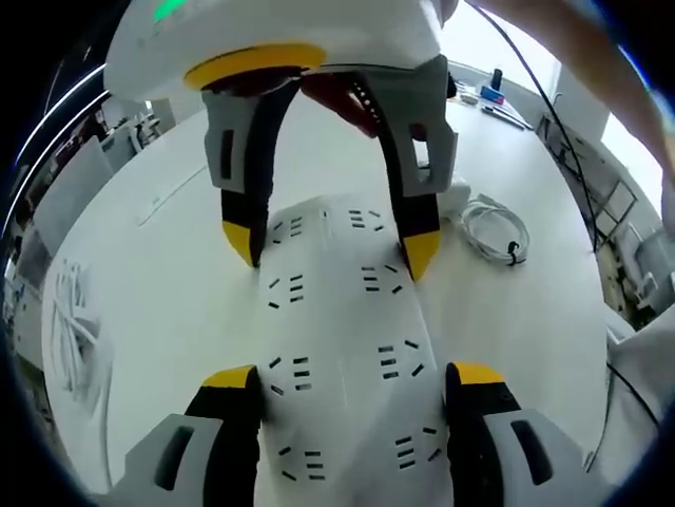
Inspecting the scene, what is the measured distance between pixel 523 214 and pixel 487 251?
106 mm

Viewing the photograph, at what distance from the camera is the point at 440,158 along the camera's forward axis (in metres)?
0.081

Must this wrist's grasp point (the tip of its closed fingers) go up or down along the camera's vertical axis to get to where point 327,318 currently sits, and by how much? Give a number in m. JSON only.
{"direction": "up", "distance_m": 0.024}

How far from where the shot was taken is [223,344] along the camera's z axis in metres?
0.124

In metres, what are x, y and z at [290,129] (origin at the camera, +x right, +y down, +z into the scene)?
(-0.095, -0.225, 0.317)

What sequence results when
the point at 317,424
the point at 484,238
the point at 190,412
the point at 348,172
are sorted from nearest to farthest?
1. the point at 190,412
2. the point at 317,424
3. the point at 484,238
4. the point at 348,172

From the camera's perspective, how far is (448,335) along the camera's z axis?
12.7 cm

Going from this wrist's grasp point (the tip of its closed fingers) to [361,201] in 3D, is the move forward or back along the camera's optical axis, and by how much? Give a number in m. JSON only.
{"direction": "forward", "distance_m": 0.029}

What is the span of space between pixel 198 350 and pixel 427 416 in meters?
0.145

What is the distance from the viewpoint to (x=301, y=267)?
4.83 inches

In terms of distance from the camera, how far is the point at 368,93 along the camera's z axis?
0.216ft

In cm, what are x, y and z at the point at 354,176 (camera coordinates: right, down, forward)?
(0.8, -9.1, 22.3)

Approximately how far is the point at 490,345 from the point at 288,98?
0.185 m

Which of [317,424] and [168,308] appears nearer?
[317,424]

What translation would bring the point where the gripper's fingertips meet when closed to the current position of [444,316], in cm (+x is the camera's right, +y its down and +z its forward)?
(6.7, -1.6, 1.1)

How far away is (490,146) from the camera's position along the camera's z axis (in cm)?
30.3

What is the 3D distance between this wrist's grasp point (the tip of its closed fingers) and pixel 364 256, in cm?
5.6

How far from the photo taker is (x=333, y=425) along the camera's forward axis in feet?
0.249

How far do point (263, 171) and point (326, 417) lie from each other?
11.9 centimetres

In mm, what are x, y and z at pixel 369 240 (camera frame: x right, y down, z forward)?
(14, -14, 134)

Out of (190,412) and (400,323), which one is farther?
(400,323)

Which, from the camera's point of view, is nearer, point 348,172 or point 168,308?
point 168,308

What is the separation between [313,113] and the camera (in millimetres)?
367

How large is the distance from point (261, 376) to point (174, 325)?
98mm

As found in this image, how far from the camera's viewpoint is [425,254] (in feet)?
0.395

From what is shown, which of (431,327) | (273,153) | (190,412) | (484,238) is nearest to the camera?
(190,412)
